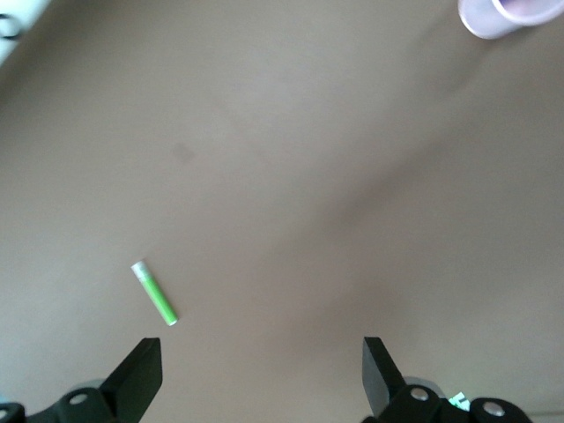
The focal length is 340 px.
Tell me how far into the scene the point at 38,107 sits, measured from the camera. The camera is 54.0 cm from the point at 38,107.
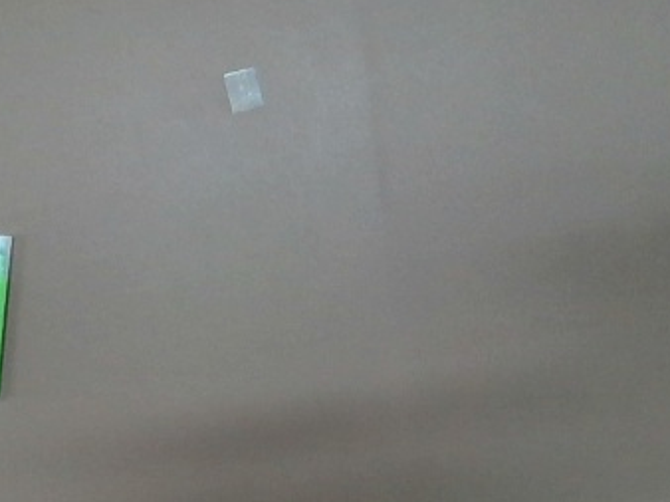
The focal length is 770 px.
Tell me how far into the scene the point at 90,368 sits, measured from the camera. The camera is 57.6 cm from the point at 90,368.
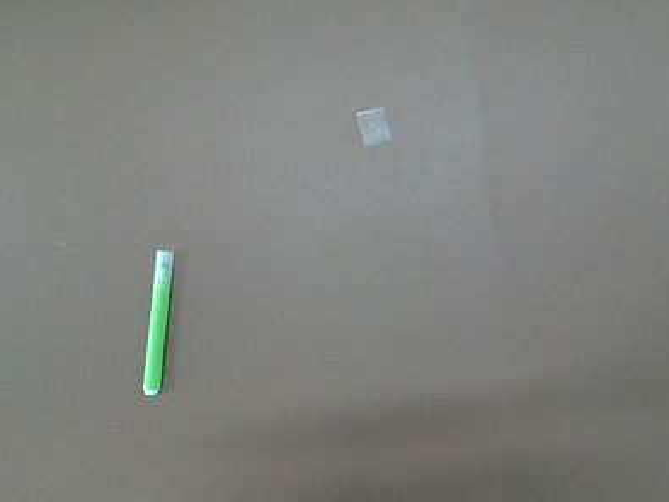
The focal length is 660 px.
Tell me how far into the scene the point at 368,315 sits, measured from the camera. The camera is 58.4 cm from the point at 368,315.
